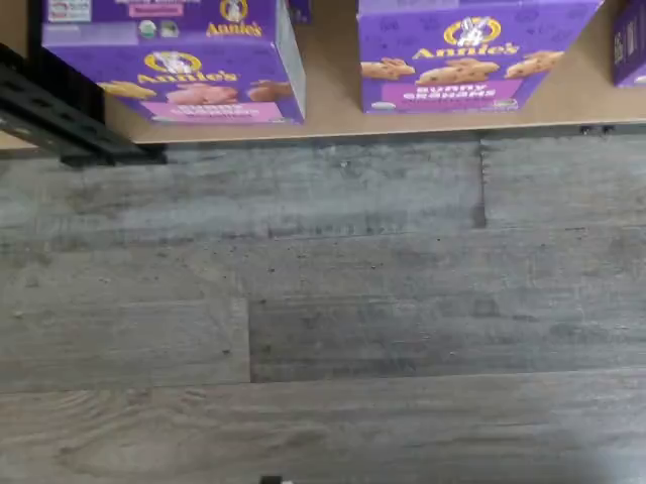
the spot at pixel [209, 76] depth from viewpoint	40.8 cm
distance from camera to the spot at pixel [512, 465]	58.3 cm
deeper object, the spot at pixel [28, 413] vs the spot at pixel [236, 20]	the spot at pixel [28, 413]
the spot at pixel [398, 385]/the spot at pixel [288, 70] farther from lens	the spot at pixel [398, 385]
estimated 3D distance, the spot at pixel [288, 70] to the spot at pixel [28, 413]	45.0 cm
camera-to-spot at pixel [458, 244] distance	60.2 cm
